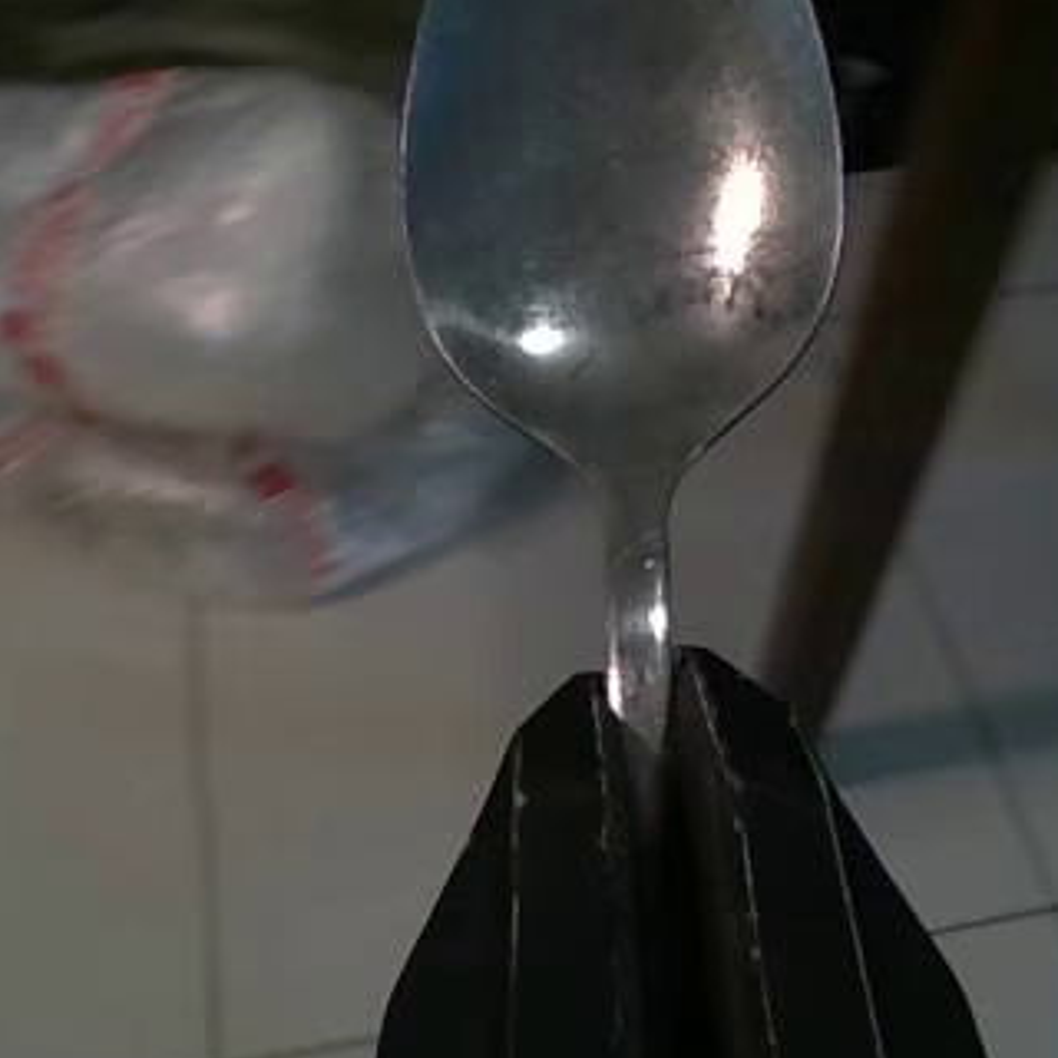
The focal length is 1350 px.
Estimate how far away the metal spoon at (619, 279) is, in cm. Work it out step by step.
Actual span ≈ 4.0 cm
Edges: (418, 279), (831, 279)
Span in pixels = 831 - 418 = 413 px
Depth = focal length · actual span / span in pixels = 1350 · 4.0 / 413 = 13.1 cm
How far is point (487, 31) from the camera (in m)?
0.129
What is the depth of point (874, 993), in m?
0.072
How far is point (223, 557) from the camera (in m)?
0.993
